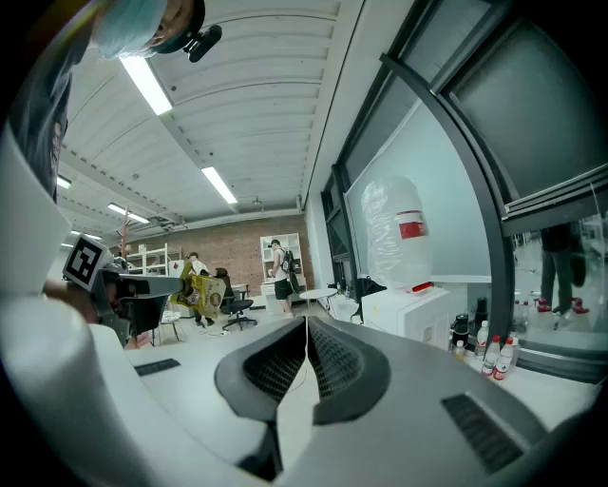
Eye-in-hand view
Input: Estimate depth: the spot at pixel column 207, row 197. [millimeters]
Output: About 3254 mm from the camera.
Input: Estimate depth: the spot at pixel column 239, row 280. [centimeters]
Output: It's 413.9 cm away.
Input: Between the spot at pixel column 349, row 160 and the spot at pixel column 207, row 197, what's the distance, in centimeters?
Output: Somewhere around 349.4 cm.
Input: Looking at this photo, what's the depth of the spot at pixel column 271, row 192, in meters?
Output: Around 3.705 m.
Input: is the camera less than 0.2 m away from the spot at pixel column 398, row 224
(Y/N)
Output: N
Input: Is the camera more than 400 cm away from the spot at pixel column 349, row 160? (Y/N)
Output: N
